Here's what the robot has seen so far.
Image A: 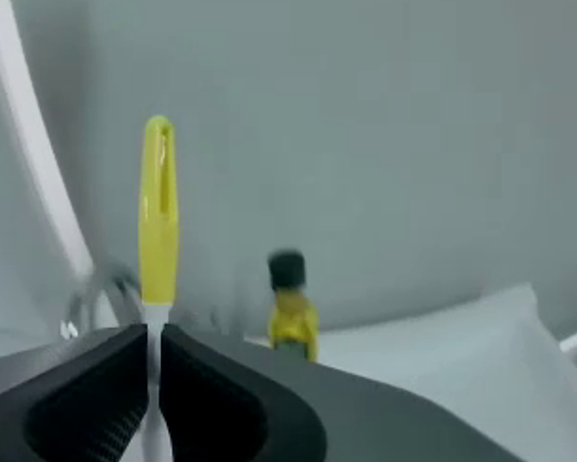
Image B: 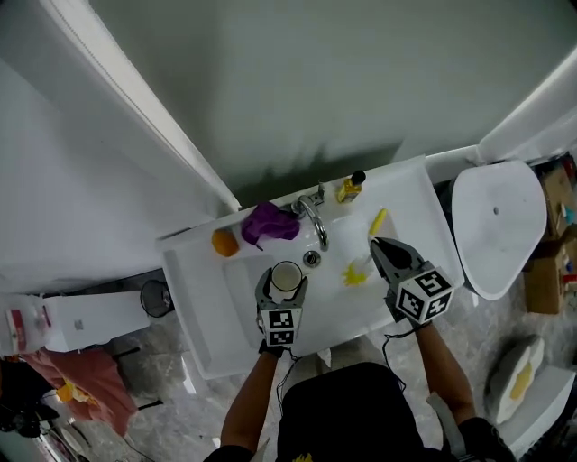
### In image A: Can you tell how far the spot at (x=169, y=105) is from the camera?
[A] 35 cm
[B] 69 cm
[A]

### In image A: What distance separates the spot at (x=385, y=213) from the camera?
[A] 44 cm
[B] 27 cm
[A]

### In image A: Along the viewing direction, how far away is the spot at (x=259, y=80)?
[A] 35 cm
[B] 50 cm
[A]

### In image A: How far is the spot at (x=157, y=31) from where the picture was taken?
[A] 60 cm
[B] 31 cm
[B]

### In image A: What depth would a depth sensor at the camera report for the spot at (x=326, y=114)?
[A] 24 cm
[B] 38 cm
[B]

